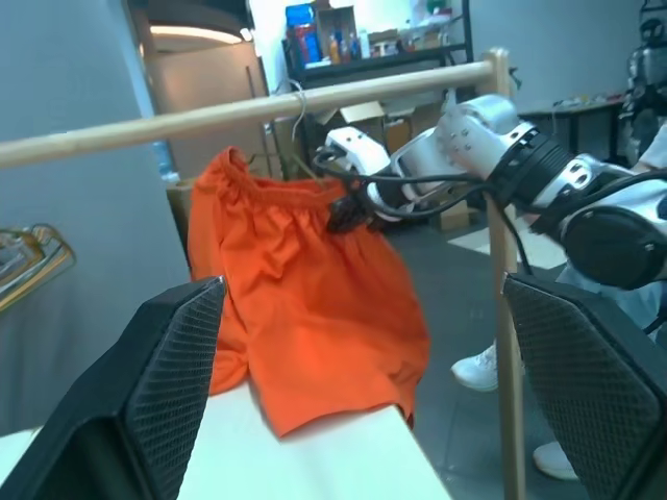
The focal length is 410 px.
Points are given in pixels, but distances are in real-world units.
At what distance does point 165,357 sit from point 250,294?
0.433 m

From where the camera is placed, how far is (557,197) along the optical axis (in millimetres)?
329

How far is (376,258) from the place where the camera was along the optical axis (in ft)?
1.622

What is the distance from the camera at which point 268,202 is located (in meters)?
0.503

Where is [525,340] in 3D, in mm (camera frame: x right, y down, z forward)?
(45, 20, 95)

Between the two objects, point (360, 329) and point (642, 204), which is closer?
point (642, 204)

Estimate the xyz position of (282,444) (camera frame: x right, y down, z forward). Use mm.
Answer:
(-44, 174, 375)

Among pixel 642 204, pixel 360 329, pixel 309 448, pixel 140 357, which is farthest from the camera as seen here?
pixel 360 329

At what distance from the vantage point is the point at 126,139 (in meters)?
0.473

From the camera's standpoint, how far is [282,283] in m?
0.506

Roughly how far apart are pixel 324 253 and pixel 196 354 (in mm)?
416

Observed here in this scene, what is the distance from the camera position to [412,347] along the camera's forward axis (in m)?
0.483

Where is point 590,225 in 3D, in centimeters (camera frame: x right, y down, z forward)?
(19.0, -2.0, 30.2)

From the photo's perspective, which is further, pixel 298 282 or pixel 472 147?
pixel 298 282

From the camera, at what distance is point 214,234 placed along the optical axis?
0.496 m

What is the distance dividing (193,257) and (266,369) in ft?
0.569

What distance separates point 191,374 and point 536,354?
72 millimetres

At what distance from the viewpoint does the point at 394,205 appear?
0.431 metres

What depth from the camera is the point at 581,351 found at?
0.239ft

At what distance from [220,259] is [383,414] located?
0.255 metres

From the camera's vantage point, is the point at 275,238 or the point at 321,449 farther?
the point at 275,238

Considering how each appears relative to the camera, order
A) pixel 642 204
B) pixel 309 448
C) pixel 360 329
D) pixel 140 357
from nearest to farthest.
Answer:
pixel 140 357
pixel 642 204
pixel 309 448
pixel 360 329

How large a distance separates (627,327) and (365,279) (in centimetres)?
42.7
